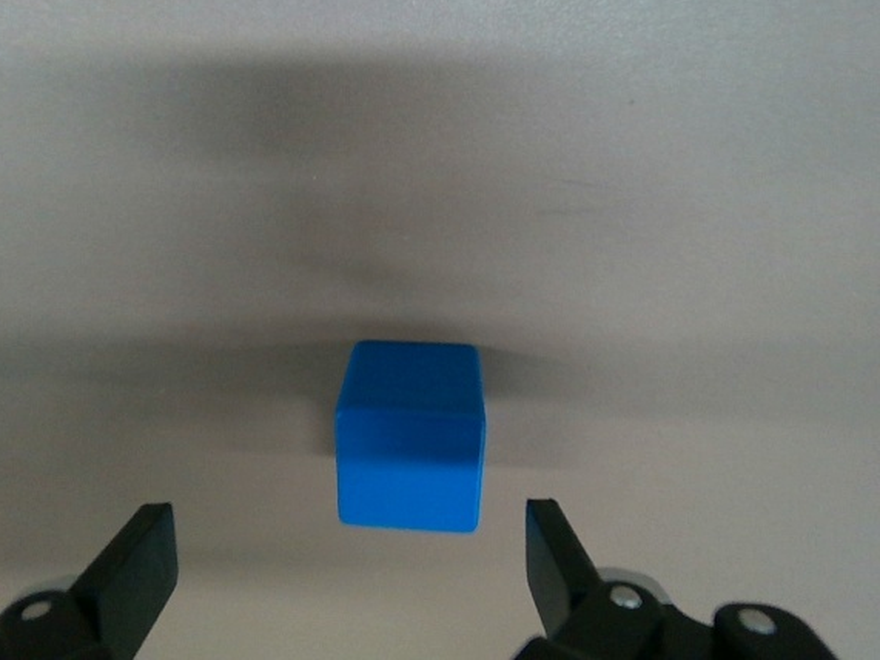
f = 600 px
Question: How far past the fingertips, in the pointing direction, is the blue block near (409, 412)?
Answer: 3.4 centimetres

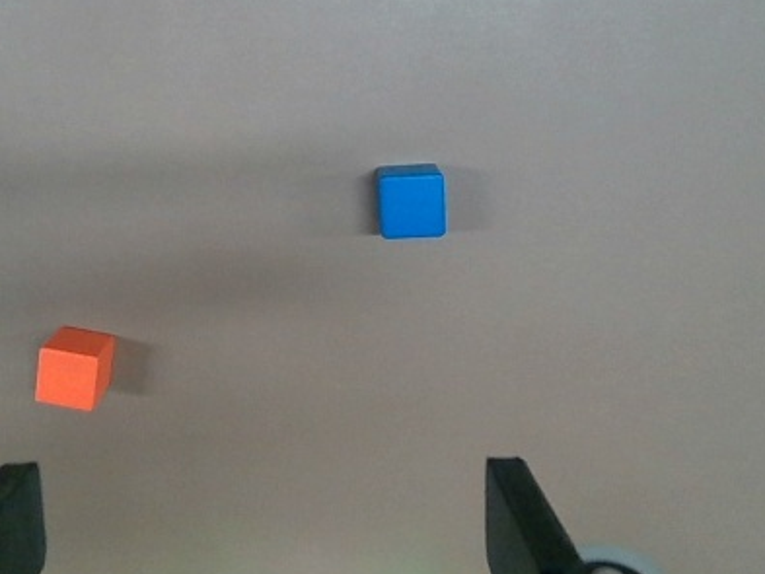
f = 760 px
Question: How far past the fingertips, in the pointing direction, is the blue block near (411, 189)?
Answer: 41.7 centimetres

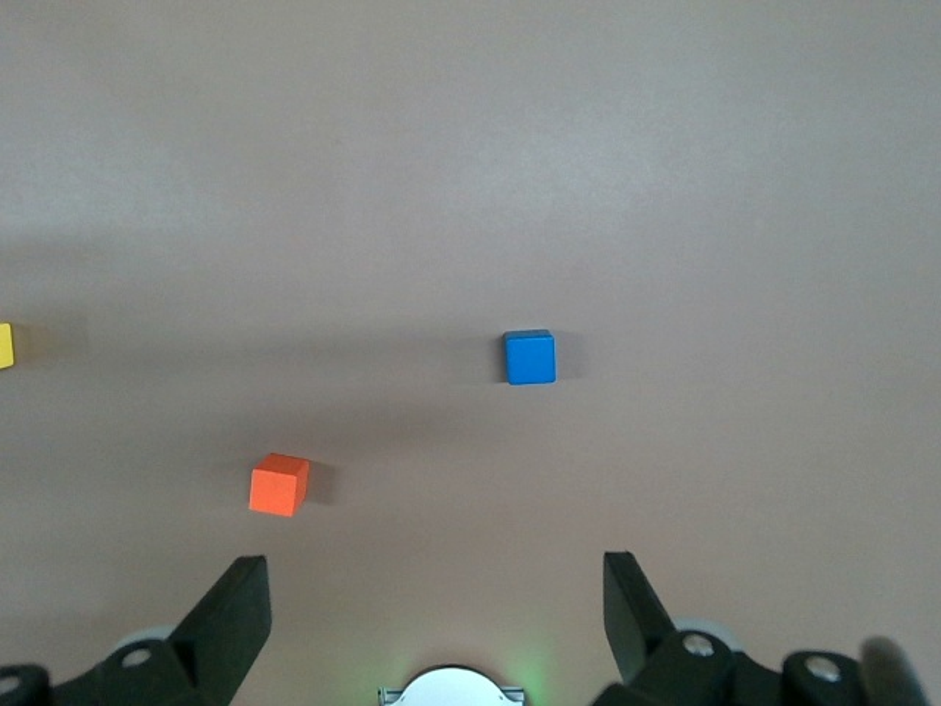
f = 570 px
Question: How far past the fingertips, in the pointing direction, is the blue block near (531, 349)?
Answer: 42.8 centimetres

